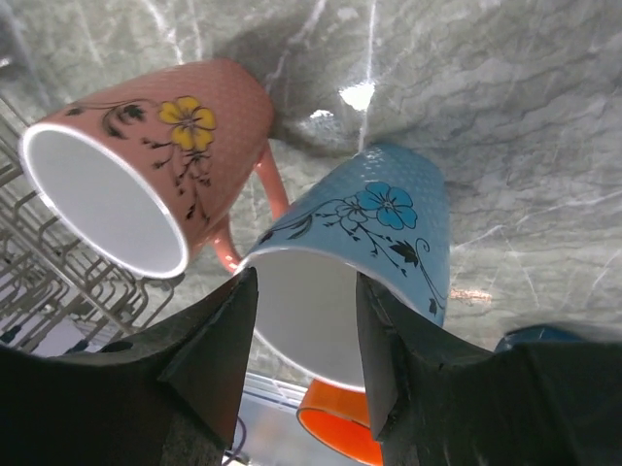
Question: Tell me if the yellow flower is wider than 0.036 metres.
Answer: Nope

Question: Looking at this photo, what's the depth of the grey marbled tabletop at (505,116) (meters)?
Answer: 0.169 metres from the camera.

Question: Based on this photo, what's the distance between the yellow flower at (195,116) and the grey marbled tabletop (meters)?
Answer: That's roughly 0.135 metres.

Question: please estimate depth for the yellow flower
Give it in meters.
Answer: I'd say 0.159 metres.

